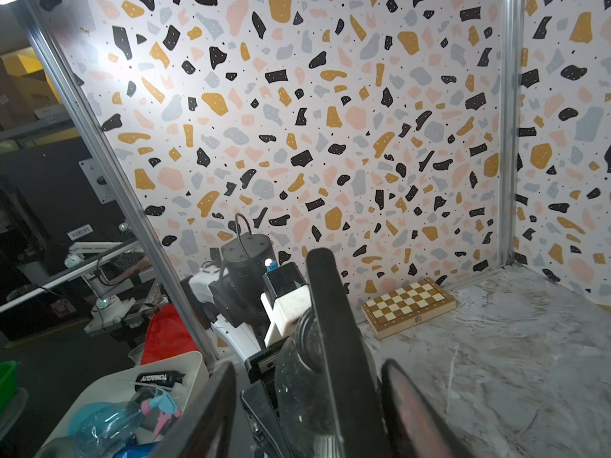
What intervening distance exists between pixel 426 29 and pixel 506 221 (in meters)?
0.584

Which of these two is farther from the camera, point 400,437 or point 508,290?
point 508,290

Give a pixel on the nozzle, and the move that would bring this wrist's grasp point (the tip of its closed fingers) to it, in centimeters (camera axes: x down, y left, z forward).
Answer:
[289, 312], offset (1.0, 1.4, 10.7)

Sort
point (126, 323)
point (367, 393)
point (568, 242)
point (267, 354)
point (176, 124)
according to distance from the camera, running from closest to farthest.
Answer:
1. point (367, 393)
2. point (267, 354)
3. point (176, 124)
4. point (568, 242)
5. point (126, 323)

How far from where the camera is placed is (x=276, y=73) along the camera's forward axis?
62.1 centimetres

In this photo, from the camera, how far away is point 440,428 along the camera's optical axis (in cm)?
6.4

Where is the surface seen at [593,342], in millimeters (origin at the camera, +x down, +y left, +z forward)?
(231, -627, 550)

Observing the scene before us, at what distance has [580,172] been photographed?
0.590 meters

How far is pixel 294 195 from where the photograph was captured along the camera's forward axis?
28.20 inches

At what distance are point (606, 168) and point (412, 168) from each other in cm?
39.3

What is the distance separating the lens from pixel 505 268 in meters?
0.810

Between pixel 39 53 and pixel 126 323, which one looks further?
pixel 126 323

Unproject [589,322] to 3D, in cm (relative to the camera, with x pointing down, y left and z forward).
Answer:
(20.3, -66.2, 58.8)

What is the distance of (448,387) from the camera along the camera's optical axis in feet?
1.823

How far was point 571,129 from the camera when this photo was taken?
583 millimetres

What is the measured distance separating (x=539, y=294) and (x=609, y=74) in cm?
49.3

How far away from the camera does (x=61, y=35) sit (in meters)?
0.526

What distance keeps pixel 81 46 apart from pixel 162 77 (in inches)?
6.05
